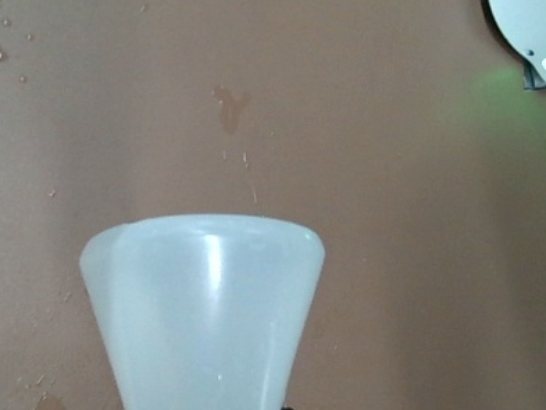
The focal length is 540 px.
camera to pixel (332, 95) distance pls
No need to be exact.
About 49 cm.
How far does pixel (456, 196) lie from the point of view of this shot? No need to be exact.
About 54 cm.
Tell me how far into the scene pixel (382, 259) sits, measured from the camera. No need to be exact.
About 48 cm.
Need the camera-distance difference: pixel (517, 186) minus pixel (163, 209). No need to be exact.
About 18 cm.
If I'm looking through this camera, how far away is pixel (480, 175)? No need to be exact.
About 56 cm.
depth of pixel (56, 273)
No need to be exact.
About 36 cm.
